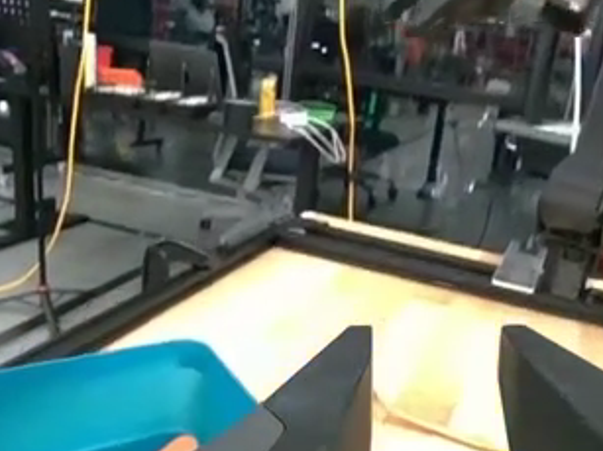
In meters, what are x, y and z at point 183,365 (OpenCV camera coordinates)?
(-0.079, 0.097, 0.447)

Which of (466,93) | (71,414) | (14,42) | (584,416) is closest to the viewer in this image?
(584,416)

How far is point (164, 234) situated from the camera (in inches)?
129.01

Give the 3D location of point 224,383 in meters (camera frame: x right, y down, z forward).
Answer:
(-0.047, 0.101, 0.411)

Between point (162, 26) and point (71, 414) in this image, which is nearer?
point (71, 414)

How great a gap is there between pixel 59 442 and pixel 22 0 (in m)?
2.172

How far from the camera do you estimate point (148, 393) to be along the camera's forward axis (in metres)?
0.444

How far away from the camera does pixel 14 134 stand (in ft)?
9.274

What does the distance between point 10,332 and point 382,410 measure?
2057mm

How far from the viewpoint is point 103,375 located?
428 mm

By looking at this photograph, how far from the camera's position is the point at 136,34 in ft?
12.157

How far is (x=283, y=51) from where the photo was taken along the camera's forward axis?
3.604m

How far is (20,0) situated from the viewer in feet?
7.387

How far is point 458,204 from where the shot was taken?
3539mm

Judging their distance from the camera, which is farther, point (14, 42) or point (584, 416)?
point (14, 42)

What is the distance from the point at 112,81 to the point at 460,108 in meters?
1.819

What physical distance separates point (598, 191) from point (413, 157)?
2.924 meters

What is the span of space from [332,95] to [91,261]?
155.3 cm

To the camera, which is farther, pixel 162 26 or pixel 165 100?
pixel 162 26

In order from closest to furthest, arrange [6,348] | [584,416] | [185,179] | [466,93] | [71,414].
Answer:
[584,416]
[71,414]
[6,348]
[466,93]
[185,179]

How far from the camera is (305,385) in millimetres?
80

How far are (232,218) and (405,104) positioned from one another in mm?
1135

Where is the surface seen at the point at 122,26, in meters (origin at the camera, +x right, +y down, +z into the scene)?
(-0.983, -1.113, 3.708)
